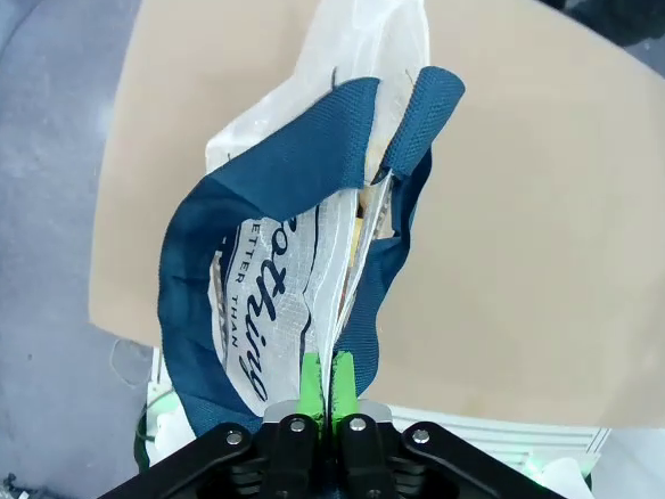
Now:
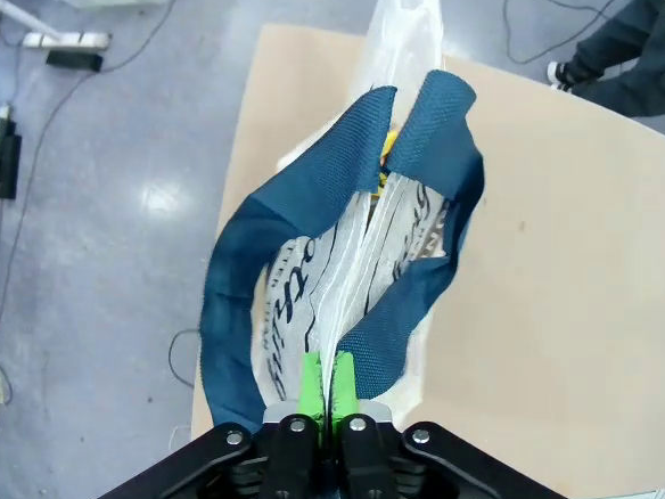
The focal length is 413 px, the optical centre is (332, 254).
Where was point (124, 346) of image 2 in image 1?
[69, 257]
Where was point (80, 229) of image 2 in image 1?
[32, 141]
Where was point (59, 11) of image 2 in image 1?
out of view
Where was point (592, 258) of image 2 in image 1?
[502, 140]
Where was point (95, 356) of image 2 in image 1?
[42, 268]
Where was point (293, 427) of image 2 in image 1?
on the gripper
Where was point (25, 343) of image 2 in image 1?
out of view
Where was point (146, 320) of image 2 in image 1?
[90, 230]
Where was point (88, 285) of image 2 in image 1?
[37, 196]
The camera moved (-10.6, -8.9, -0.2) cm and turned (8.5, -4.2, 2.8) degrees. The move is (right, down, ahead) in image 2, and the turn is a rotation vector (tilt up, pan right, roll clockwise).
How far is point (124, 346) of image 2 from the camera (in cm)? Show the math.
In image 1: (69, 257)
Lens distortion: too large to triangulate
Depth by eye ~ 143.0 cm
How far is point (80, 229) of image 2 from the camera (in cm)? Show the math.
In image 1: (32, 141)
Lens distortion: too large to triangulate
Depth by eye ~ 139.2 cm
